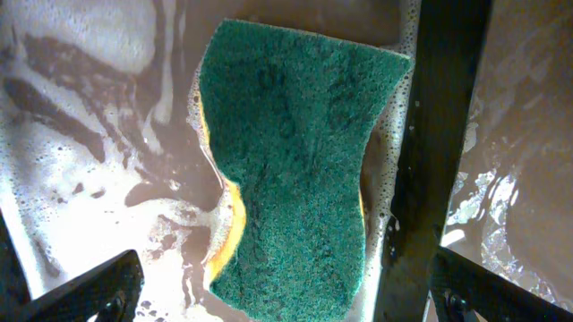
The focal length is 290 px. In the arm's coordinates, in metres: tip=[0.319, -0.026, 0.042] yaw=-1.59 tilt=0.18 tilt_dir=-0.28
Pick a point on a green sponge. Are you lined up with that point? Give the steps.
Green sponge: pixel (297, 85)
Where the gripper would land: (283, 238)
Gap right in the picture ≈ 0.004 m
Gap up in the picture ≈ 0.057 m
Picture right, in the arm's axes = (cos(yaw), sin(yaw)) = (cos(-1.59), sin(-1.59)) = (-0.019, -1.000)
Picture up, in the arm's axes = (-sin(yaw), cos(yaw)) = (1.000, -0.019)
Move = gap right × picture right + gap up × picture up = 0.004 × (-0.019, -1.000) + 0.057 × (1.000, -0.019) = (0.057, -0.005) m
Goal = tip + move = (0.319, -0.026) + (0.057, -0.005) = (0.376, -0.031) m
Distance to move = √(0.057² + (-0.005)²) = 0.057 m
Lined up (within 0.02 m)? 0.057 ≥ 0.02, so no
